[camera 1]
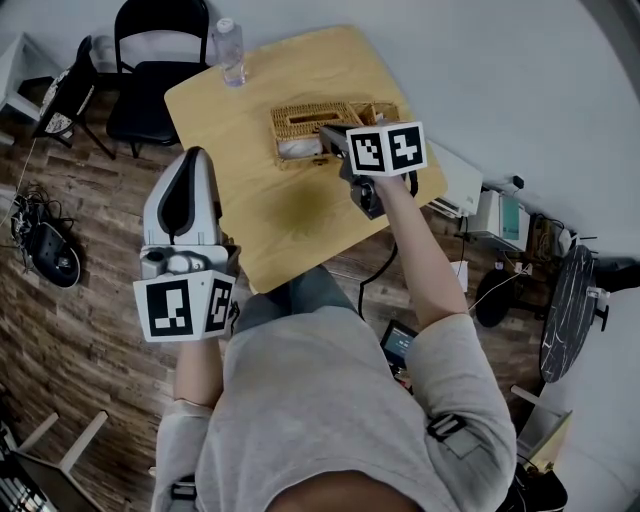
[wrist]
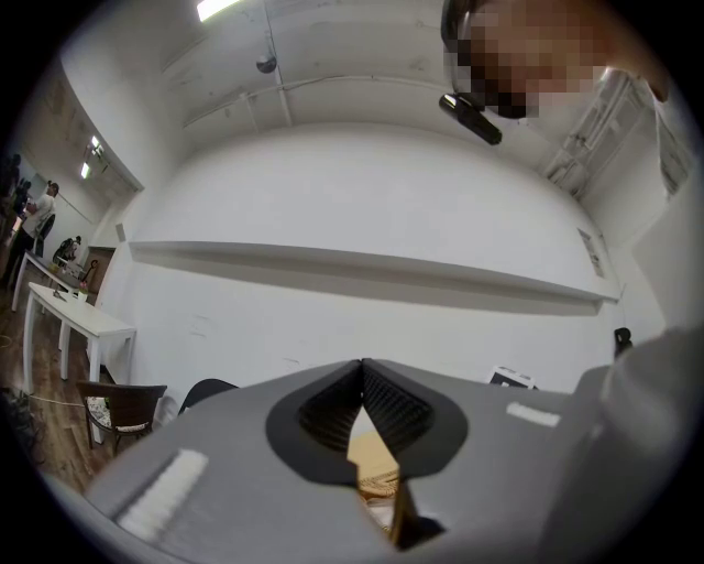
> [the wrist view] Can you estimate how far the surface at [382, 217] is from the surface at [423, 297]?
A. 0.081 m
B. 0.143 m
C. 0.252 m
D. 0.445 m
D
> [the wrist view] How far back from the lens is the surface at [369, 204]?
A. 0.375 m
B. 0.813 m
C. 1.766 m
B
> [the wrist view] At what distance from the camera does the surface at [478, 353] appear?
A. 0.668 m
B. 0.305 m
A
